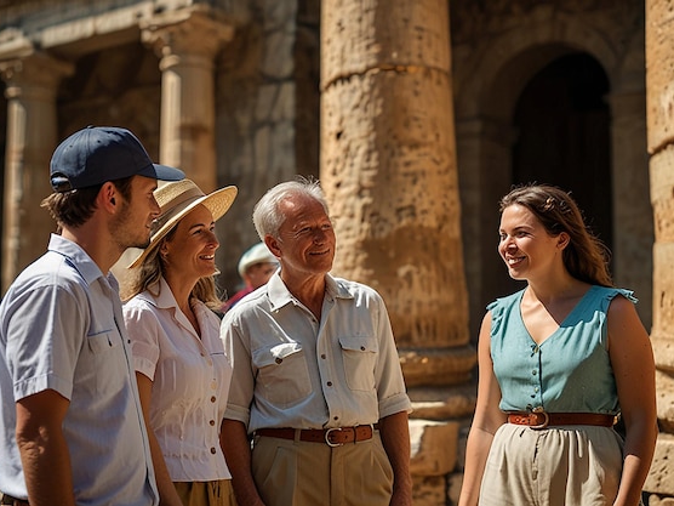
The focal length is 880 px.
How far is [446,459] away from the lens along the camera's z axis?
6187 mm

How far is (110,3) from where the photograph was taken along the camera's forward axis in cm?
1116

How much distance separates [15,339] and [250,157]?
851cm

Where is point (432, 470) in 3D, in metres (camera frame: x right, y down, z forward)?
(0.66, 1.51, 6.12)

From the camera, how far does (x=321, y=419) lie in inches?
124

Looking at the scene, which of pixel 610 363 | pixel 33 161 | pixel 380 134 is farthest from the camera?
pixel 33 161

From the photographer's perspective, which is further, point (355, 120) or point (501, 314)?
point (355, 120)

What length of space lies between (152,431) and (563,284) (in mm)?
1529

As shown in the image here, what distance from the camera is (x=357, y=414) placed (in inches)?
125

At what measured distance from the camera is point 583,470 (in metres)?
2.93

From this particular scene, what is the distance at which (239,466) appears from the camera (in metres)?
3.19

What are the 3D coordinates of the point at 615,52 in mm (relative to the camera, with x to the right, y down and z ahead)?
(2823, -2029, 8914)

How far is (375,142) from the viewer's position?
248 inches

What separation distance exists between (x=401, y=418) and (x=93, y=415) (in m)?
1.38

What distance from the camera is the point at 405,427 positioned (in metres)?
3.39

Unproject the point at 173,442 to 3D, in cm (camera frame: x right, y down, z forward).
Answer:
(-54, 63, 292)

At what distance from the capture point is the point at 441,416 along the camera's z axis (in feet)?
20.8

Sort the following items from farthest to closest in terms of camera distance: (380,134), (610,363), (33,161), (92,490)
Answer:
(33,161), (380,134), (610,363), (92,490)

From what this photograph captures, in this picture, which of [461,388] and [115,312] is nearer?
[115,312]

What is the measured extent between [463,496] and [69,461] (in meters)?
1.59

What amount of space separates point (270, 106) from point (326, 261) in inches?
293

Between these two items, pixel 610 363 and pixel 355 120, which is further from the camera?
pixel 355 120

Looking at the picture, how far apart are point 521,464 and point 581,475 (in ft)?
0.67
